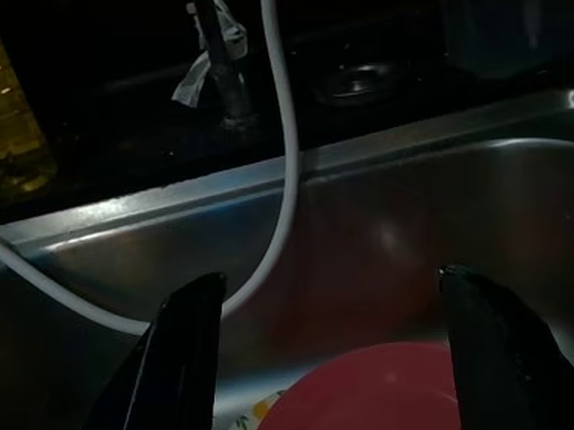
**I want to know how far the point at (x=144, y=192) is from the camera.**
About 49.3 cm

**How far would I have to move to get from the point at (x=274, y=225) to the point at (x=77, y=271) in a straight line?**
About 16.1 cm

**What's the as-the-crow-flies distance from the point at (x=452, y=322) to the point at (x=571, y=95)?**
About 42.5 cm

**Does the point at (x=452, y=322) appear deeper in the image than the point at (x=478, y=237)?**
No

**Work out how far the point at (x=92, y=315) is from the camera's viewpoint.**
About 47.6 cm

